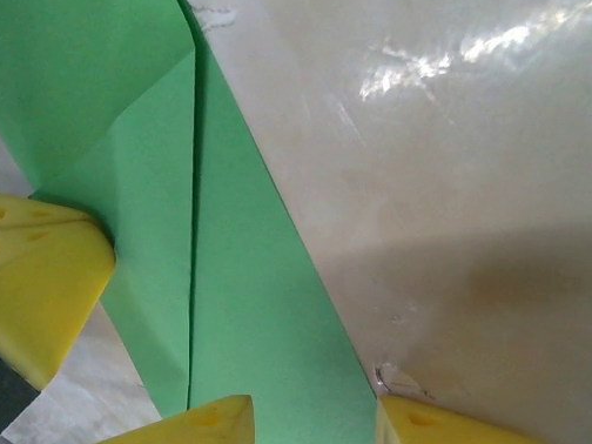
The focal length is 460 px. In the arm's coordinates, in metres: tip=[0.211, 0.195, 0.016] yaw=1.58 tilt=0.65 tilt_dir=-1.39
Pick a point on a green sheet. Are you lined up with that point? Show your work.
Green sheet: pixel (85, 59)
Where the gripper would land if lowered vertically: (335, 394)
Offset right in the picture ≈ -0.065 m
Offset up in the picture ≈ 0.062 m
Picture right, in the arm's axes = (cos(yaw), sin(yaw)) = (cos(1.58), sin(1.58)) = (-0.009, 1.000)
Picture up, in the arm's axes = (-sin(yaw), cos(yaw)) = (-1.000, -0.009)
Move = offset right × picture right + offset up × picture up = -0.065 × (-0.009, 1.000) + 0.062 × (-1.000, -0.009) = (-0.061, -0.066) m
New position = tip + move = (0.211, 0.195) + (-0.061, -0.066) = (0.150, 0.129) m
Distance to move = √((-0.061)² + (-0.066)²) = 0.090 m
Lined up (within 0.02 m)? 0.090 ≥ 0.02, so no
